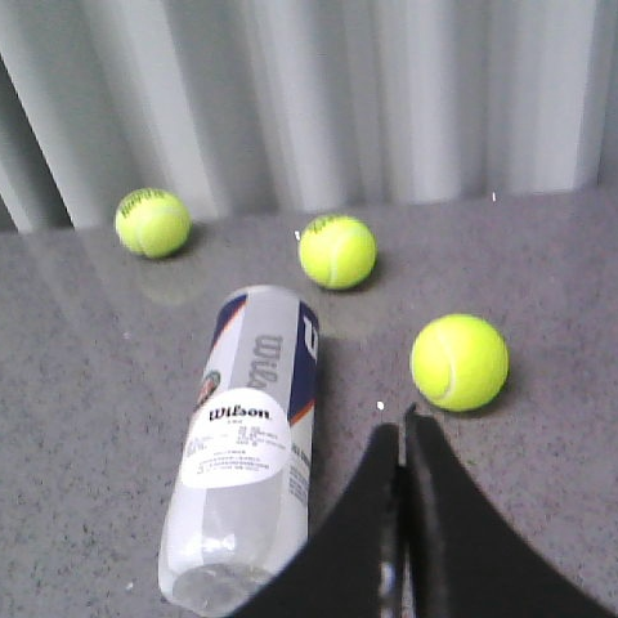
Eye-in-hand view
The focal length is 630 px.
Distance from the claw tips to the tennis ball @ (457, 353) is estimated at 11.8 inches.
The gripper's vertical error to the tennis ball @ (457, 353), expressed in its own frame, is 4.4 inches down.
